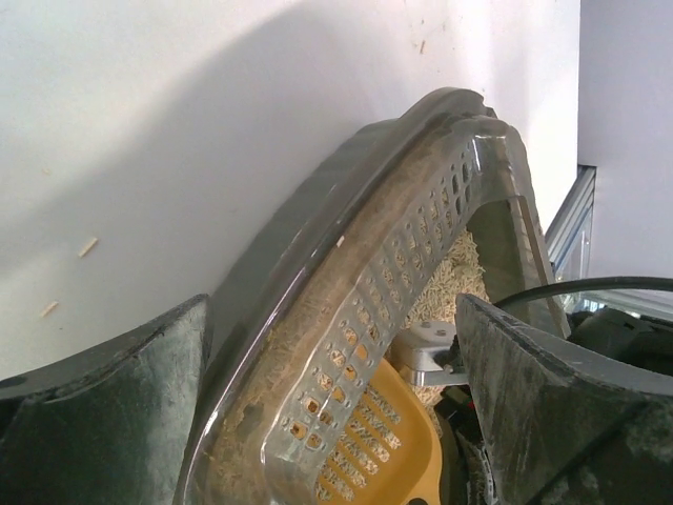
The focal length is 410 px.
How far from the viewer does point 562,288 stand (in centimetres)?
24.9

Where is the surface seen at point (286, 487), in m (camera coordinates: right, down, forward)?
(-0.019, 0.086, 0.149)

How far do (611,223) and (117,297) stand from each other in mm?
825

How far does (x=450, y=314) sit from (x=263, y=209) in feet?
0.631

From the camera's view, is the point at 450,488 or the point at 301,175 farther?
the point at 450,488

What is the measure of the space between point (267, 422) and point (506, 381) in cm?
7.9

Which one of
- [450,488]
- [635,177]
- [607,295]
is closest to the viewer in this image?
[450,488]

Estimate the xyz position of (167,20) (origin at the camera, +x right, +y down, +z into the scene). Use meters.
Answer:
(-0.064, -0.086, 0.150)

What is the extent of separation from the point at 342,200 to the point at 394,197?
0.91 inches

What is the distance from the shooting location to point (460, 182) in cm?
19.9

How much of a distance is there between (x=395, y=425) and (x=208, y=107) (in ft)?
0.627

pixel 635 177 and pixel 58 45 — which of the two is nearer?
pixel 58 45

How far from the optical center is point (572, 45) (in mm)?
481

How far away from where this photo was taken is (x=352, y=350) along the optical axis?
0.528 ft

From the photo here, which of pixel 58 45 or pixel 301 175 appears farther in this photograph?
pixel 301 175

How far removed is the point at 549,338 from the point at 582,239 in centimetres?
73.5

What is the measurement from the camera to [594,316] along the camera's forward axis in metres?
0.271

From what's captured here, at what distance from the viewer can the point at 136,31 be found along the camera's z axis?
143 millimetres

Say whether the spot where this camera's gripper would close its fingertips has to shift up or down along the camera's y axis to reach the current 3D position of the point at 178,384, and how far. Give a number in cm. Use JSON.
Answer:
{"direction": "down", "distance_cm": 1.9}

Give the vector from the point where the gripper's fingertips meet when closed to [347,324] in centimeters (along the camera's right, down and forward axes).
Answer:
(0.5, 0.8, 0.6)

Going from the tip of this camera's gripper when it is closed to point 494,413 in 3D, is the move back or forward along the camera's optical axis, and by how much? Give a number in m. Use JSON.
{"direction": "back", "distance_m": 0.037}

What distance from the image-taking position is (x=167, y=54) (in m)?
0.153

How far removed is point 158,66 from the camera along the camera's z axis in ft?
0.497

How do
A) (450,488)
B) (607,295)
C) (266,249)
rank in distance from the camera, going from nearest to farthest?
(266,249) < (450,488) < (607,295)

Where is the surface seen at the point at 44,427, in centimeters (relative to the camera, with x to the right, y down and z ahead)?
(-4.8, 2.8, 6.6)

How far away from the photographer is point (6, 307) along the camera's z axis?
13.4 centimetres

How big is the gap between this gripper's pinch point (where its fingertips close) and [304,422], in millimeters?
45
